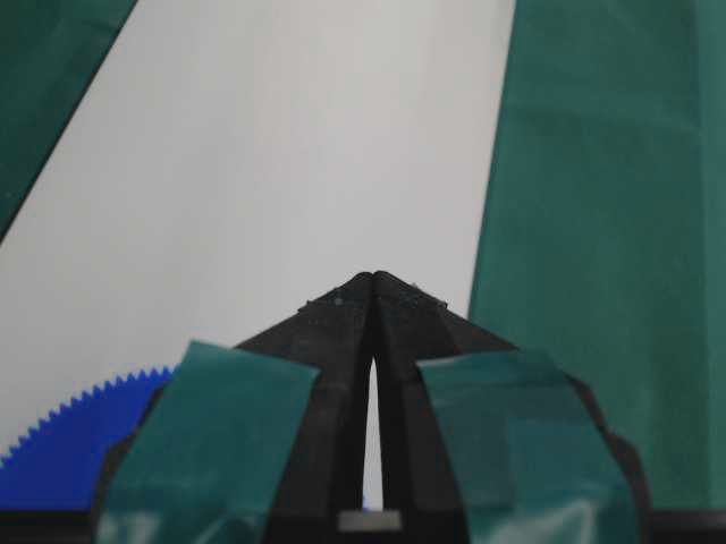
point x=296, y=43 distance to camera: 38.3 cm
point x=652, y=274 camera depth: 32.5 cm
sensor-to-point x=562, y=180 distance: 34.8 cm
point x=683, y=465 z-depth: 28.4 cm
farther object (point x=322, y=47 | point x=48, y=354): point x=322, y=47
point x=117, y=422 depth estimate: 26.8 cm
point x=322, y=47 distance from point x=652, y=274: 20.2 cm
